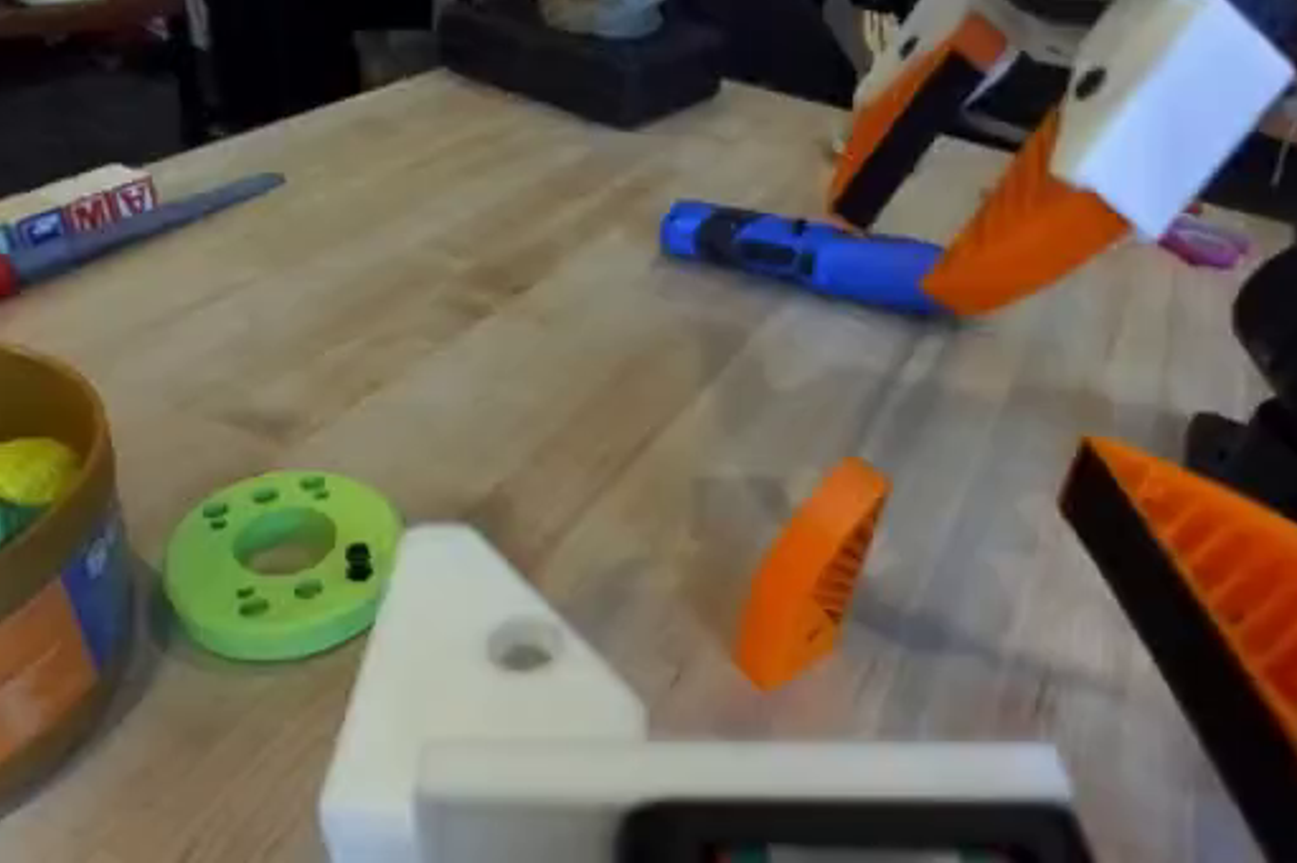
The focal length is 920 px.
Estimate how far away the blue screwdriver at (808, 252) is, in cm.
58.5
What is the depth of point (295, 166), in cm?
69.1
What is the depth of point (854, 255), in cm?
57.7
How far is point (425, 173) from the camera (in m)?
0.701
